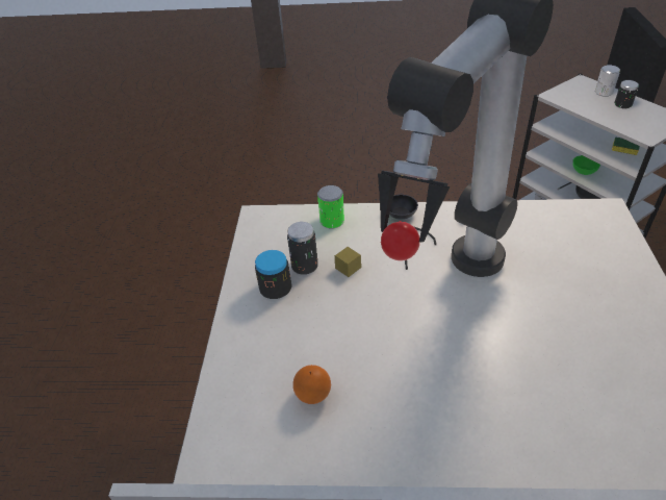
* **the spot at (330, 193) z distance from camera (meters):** 1.59
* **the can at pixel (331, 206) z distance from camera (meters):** 1.59
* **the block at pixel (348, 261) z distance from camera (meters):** 1.47
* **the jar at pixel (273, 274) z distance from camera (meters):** 1.39
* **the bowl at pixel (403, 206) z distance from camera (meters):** 1.70
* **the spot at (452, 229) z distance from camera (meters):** 1.62
